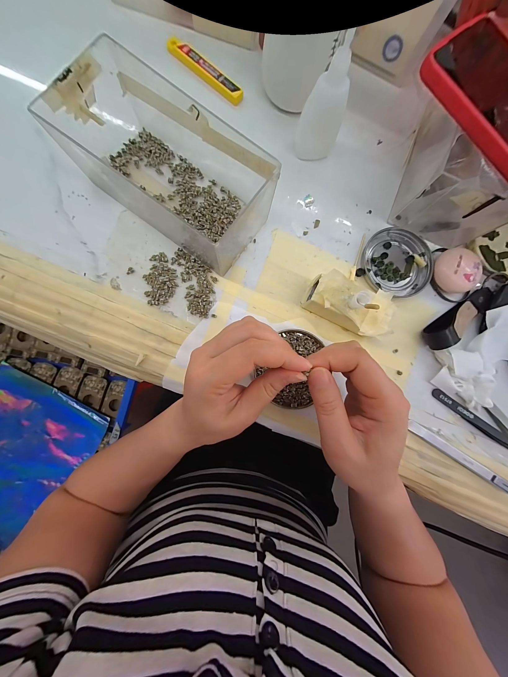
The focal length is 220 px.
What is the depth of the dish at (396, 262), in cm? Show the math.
Edges: (359, 265), (433, 265)
Physical size ≈ 8.4 cm
Size in the image = 433 - 359 = 74 px
Depth = focal length · physical size / size in the image = 220 · 8.4 / 74 = 25.0 cm
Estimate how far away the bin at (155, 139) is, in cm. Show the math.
Edges: (54, 78), (260, 230)
Physical size ≈ 24.3 cm
Size in the image = √((260 - 54)² + (230 - 78)²) = 256 px
Depth = focal length · physical size / size in the image = 220 · 24.3 / 256 = 20.9 cm
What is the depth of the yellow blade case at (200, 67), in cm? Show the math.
Edges: (168, 40), (241, 101)
Physical size ≈ 10.9 cm
Size in the image = √((241 - 168)² + (101 - 40)²) = 95 px
Depth = focal length · physical size / size in the image = 220 · 10.9 / 95 = 25.2 cm
